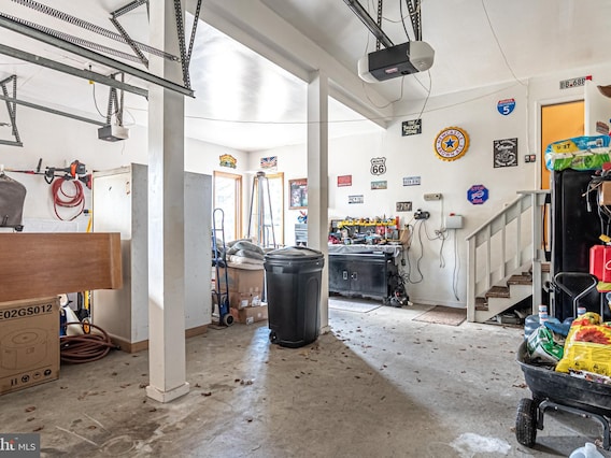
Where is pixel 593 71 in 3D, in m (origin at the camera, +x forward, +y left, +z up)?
(4.89, -3.88, 2.12)

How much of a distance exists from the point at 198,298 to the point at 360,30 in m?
3.55

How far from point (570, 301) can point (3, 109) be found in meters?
7.16

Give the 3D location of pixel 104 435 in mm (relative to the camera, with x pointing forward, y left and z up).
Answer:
(2180, 1185, -1224)

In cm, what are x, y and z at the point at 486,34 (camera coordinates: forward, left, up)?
(412, -205, 220)

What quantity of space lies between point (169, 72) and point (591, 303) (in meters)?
3.93

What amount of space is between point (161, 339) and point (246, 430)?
0.89 m

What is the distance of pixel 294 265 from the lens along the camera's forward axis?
3.76 metres

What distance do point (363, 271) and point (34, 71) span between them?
17.3 ft

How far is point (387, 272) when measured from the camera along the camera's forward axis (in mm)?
6039

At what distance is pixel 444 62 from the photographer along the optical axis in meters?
4.87

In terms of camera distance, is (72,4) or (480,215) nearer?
(72,4)

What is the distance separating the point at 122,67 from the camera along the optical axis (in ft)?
7.36

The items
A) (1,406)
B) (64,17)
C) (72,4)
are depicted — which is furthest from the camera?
(72,4)

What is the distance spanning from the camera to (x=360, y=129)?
6.73 m

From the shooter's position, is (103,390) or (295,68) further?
(295,68)

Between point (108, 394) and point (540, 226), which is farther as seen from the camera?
point (540, 226)

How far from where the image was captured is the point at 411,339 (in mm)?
4142

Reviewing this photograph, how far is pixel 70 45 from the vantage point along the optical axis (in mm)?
2037

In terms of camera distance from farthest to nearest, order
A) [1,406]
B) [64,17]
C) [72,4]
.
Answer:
[72,4] → [1,406] → [64,17]

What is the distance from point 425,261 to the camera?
6.23m

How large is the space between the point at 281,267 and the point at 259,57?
2273 mm

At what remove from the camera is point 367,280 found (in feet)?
20.3
